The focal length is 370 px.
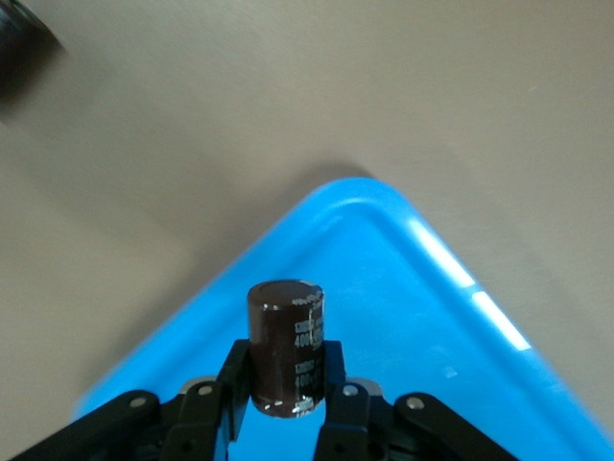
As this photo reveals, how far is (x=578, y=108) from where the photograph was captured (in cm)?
21.6

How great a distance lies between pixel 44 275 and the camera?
24.8 cm

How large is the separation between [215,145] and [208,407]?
0.161m

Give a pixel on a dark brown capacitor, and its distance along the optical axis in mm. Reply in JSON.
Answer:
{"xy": [286, 337], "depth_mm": 135}

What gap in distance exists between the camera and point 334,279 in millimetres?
239

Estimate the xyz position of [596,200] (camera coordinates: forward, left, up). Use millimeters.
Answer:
(227, -176, 21)

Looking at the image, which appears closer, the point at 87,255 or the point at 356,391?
the point at 356,391

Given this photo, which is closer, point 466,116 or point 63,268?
point 466,116

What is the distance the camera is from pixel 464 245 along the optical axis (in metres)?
0.235

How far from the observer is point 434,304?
24.0cm

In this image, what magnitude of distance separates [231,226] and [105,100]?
10.7 centimetres

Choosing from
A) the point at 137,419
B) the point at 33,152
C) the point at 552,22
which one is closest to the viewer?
the point at 137,419

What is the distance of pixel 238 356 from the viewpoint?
0.145 m

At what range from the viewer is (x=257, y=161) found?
22.8cm

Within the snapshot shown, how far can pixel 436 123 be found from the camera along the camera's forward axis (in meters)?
0.220

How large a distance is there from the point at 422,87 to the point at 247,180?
11.8cm

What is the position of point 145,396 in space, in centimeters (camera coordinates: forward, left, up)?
(11.3, 5.0, -4.9)

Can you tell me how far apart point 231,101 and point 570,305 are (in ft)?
0.827

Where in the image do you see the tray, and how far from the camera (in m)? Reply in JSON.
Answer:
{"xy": [432, 317], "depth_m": 0.242}
